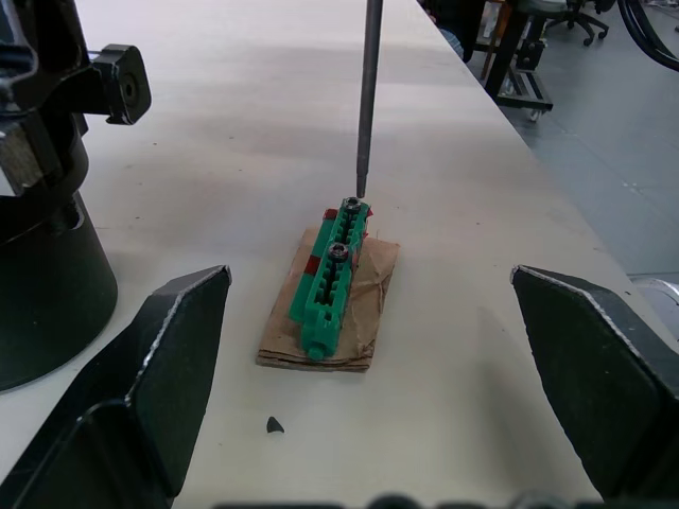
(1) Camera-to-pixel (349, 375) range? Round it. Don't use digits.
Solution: Ten centimetres.
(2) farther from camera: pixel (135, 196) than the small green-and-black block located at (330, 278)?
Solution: Yes.
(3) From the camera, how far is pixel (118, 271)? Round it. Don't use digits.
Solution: Thirteen centimetres.
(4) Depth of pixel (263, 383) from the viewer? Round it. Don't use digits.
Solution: Ten centimetres.
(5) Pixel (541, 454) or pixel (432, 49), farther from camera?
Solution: Pixel (432, 49).
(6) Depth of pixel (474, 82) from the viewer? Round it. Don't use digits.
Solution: Twenty-seven centimetres.
